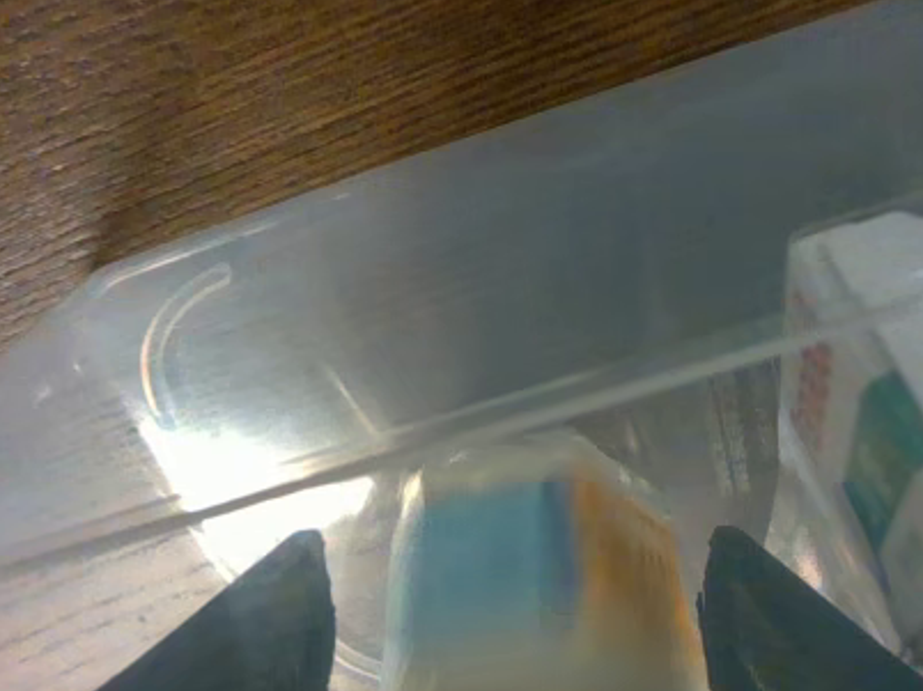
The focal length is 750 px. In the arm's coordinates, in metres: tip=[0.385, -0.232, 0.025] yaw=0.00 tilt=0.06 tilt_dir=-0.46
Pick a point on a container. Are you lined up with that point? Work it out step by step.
Container: pixel (515, 288)
Where the gripper would land: (511, 419)
Gap right in the picture ~ 0.001 m
Gap up in the picture ~ 0.025 m
Picture right, in the arm's axes = (cos(yaw), sin(yaw)) = (cos(0.00), sin(0.00)) = (1.000, 0.000)
Picture up, in the arm's axes = (-sin(yaw), cos(yaw)) = (0.000, 1.000)
Move = gap right * picture right + gap up * picture up = 0.001 * (1.000, 0.000) + 0.025 * (0.000, 1.000) = (0.001, 0.025) m
Goal = tip + move = (0.385, -0.232) + (0.001, 0.025) = (0.386, -0.207) m
Distance to move = sqrt(0.001**2 + 0.025**2) = 0.025 m
Lined up (within 0.02 m)? 0.025 >= 0.02, so no
